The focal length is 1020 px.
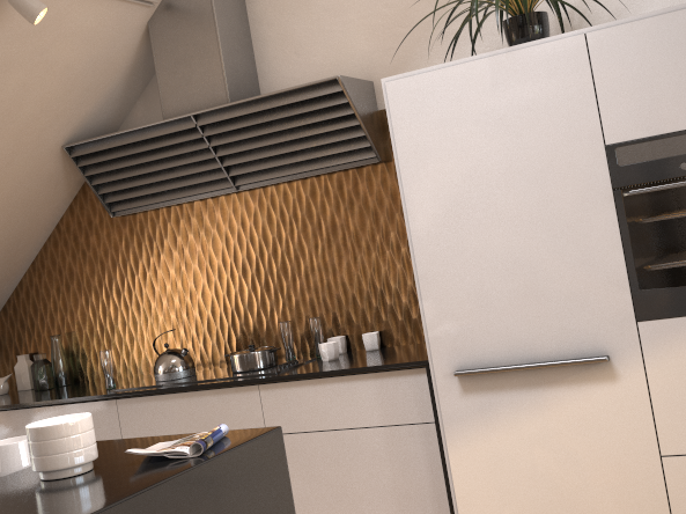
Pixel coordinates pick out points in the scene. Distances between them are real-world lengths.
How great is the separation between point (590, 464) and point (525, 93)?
1.29m

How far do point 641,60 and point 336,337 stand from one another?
2.01 meters

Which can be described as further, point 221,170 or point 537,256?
point 221,170

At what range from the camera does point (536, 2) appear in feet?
12.7

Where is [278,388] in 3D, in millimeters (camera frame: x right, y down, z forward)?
(-271, 546, 4285)

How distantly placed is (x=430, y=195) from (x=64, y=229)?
2508 millimetres

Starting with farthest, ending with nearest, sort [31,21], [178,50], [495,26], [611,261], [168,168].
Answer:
[168,168] > [178,50] > [495,26] > [31,21] > [611,261]

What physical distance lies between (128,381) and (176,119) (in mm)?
1351

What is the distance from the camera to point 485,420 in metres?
3.72

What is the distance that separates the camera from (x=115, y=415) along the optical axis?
466 centimetres

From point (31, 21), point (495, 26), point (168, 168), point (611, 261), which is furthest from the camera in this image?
point (168, 168)

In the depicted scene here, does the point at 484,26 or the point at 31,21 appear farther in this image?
the point at 484,26

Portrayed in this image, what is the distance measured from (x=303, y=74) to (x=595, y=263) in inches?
73.4

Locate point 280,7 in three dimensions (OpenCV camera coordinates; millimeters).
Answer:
(-296, -1184, 4817)

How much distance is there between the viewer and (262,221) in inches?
195

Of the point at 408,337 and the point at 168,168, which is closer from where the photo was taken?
the point at 408,337

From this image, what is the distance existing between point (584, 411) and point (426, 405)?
670 millimetres

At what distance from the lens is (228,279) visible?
16.6ft

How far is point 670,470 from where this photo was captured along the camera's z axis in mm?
3466

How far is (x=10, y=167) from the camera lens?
4.79 meters

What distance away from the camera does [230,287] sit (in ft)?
16.6

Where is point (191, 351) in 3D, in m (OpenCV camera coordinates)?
(-0.77, 0.48, 5.17)

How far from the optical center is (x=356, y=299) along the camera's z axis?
4762mm
